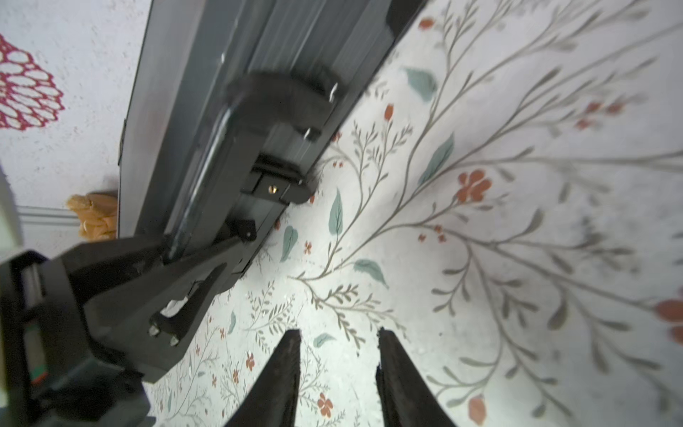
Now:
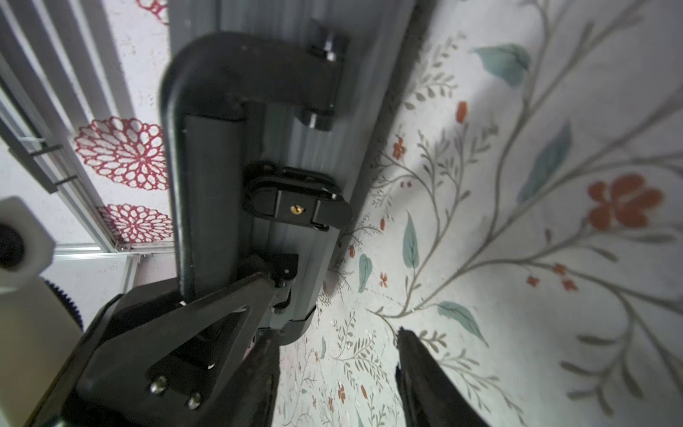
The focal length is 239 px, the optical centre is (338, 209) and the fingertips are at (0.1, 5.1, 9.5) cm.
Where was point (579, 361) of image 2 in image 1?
[442, 287]
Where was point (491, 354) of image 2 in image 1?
[389, 294]
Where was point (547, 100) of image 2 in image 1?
[443, 116]
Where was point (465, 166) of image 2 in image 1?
[386, 154]
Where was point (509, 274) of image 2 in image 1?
[408, 234]
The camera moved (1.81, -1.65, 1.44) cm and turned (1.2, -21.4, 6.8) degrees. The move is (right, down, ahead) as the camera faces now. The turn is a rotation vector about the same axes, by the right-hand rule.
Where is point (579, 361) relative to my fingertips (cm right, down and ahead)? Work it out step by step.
Match in image 1: (442, 287)
Lens distortion: small
With the camera's turn undone = (442, 287) rotated by (-1.2, 21.4, -6.8) degrees = (591, 294)
Parallax in y = 294 - 361 = -67 px
Pixels from centre = 294 - 209 = 85 px
Depth = (focal length * move down - pixels from centre * move ahead) / parallax = (239 * (-1.65) - 85 * 1.44) / (-67) = (-394.35 - 122.4) / (-67) = -516.75 / (-67) = 7.7 cm
Right of the camera: about 7.8 cm
Down from the camera: about 4.6 cm
From the fingertips = (right, down, depth) - fingertips = (7.8, 4.6, 7.7) - (0.1, 5.1, 9.5) = (7.7, -0.5, -1.8) cm
Between the fingers? no
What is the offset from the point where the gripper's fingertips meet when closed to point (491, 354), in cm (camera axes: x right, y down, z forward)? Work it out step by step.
Match in image 1: (389, 294)
Lens distortion: small
With the camera's turn undone = (389, 294) rotated by (-1.2, 21.4, -6.8) degrees = (510, 302)
Parallax in y = 302 - 354 = -52 px
Pixels from centre = 302 - 209 = 93 px
Depth = (focal length * move down - pixels from centre * move ahead) / parallax = (239 * (-1.65) - 93 * 1.44) / (-52) = (-394.35 - 133.92) / (-52) = -528.27 / (-52) = 10.2 cm
Right of the camera: about 6.5 cm
Down from the camera: about 5.8 cm
From the fingertips = (right, down, depth) - fingertips = (6.5, 5.8, 10.2) - (0.1, 5.1, 9.5) = (6.4, 0.7, 0.7) cm
Between the fingers? no
